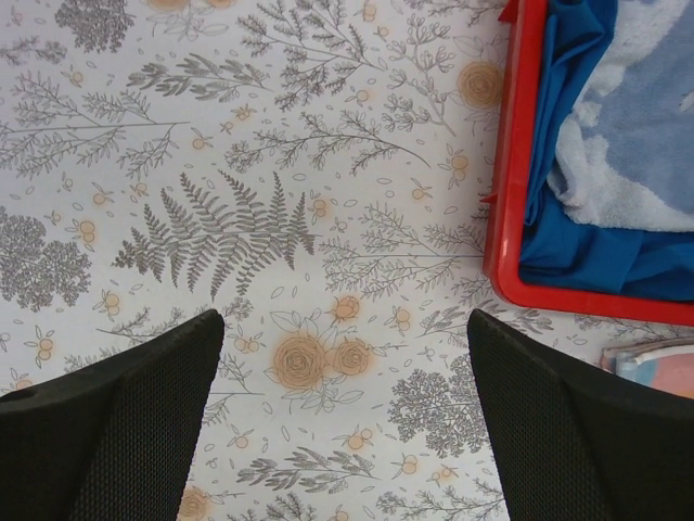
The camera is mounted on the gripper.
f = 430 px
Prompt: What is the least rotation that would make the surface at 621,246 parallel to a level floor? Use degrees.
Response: 46

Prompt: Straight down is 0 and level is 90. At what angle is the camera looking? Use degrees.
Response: 2

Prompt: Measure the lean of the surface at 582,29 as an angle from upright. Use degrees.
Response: 19

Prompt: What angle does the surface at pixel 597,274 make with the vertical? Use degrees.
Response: 45

